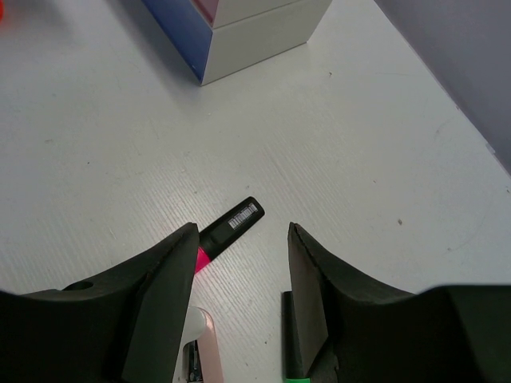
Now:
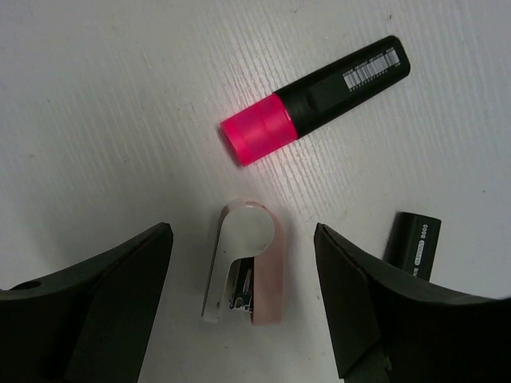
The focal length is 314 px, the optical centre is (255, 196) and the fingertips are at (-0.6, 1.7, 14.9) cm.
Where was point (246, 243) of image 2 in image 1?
[191, 330]
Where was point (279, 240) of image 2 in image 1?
[212, 327]
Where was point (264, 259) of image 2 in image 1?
[204, 341]
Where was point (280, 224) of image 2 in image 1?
[211, 316]
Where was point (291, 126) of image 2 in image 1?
[204, 255]
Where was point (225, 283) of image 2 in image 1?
[181, 366]
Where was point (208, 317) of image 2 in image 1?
out of view
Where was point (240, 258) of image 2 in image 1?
[188, 342]
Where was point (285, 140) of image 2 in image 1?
[203, 264]
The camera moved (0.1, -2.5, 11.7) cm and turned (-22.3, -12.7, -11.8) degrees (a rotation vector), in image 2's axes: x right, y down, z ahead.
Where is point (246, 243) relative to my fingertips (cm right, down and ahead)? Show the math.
In image 1: (191, 330)
Lens distortion: small
With the camera's turn undone = (191, 330) rotated by (22.3, 12.7, 11.8) degrees = (252, 192)
Shift in y = 192 - 243 = -51 px
Pixels from centre = 192 - 196 = -4 px
Depth = (focal length * move down - pixels from centre * move ahead) / shift = (314 * (-2.5) - (-4) * 11.7) / (-51) = (-785 - (-46.8)) / (-51) = -738.2 / (-51) = 14.5 cm
Right of the camera = (x - centre x) * depth / focal length = (246 - 255) * 14.5 / 314 = -0.4 cm
Down from the camera = (y - centre y) * depth / focal length = (243 - 196) * 14.5 / 314 = 2.2 cm
From the fingertips = (right, down, depth) - fingertips = (-0.4, 2.2, 14.5) - (-0.6, 1.7, 14.9) = (0.2, 0.5, -0.4) cm
Between the fingers? yes
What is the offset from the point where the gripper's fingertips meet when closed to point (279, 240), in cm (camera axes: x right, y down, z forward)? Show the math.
In image 1: (212, 327)
Lens distortion: small
With the camera's turn undone = (212, 327) rotated by (22.3, 12.7, 11.8) degrees = (271, 194)
Shift in y = 194 - 240 = -46 px
Pixels from centre = 194 - 196 = -2 px
Depth = (focal length * move down - pixels from centre * move ahead) / shift = (314 * (-2.5) - (-2) * 11.7) / (-46) = (-785 - (-23.4)) / (-46) = -761.6 / (-46) = 16.6 cm
Right of the camera = (x - centre x) * depth / focal length = (279 - 255) * 16.6 / 314 = 1.3 cm
Down from the camera = (y - centre y) * depth / focal length = (240 - 196) * 16.6 / 314 = 2.3 cm
From the fingertips = (right, down, depth) - fingertips = (1.3, 2.3, 16.6) - (-0.6, 1.7, 14.9) = (1.9, 0.6, 1.7) cm
Between the fingers? maybe
